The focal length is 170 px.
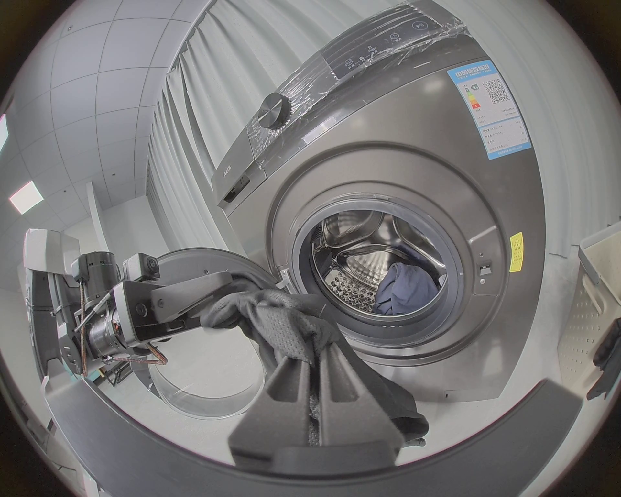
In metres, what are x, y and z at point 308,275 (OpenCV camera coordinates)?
(-0.006, 0.063, 0.388)

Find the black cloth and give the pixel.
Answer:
(608, 362)

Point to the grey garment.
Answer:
(278,323)

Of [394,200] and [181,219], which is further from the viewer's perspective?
[181,219]

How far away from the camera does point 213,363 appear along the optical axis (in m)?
0.311

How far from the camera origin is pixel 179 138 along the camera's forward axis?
104.1cm

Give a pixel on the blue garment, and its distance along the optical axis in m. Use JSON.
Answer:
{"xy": [408, 288], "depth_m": 0.403}

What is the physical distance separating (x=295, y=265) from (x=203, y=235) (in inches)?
56.79

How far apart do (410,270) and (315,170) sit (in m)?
0.381

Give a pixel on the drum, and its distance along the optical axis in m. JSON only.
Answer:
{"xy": [350, 259], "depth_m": 0.641}

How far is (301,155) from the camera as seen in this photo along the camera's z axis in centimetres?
23.4

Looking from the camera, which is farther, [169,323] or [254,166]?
[254,166]

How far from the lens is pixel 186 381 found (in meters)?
0.273

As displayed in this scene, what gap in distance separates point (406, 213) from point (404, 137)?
0.094 meters

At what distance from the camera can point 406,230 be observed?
46.1 centimetres

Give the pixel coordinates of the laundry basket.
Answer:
[594,292]

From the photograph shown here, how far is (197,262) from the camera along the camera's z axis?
0.305 metres

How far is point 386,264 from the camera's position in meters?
0.560

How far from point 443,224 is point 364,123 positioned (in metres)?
0.161

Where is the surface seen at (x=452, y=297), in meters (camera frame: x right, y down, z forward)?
(0.214, 0.074, 0.202)

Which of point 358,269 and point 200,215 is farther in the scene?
point 200,215

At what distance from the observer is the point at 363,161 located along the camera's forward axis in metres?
0.204
